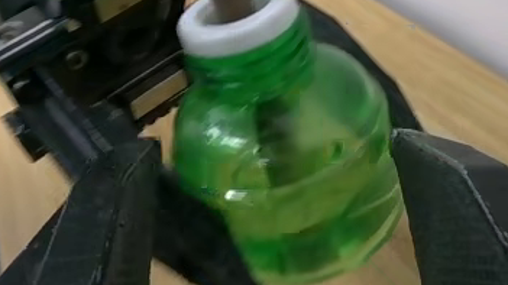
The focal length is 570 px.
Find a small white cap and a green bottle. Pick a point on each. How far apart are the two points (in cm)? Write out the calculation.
Small white cap: pixel (206, 36), depth ~ 9.8 cm
Green bottle: pixel (282, 123), depth ~ 10.4 cm
Difference in the image plane ~ 2.1 cm
Depth difference = 10.4 - 9.8 = 0.6 cm
Total distance = sqrt(difference in the image plane**2 + depth difference**2) = sqrt(2.1**2 + 0.6**2) = 2.2 cm
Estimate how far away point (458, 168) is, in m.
0.076
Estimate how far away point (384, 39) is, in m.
0.325
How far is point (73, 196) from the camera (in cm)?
7.7
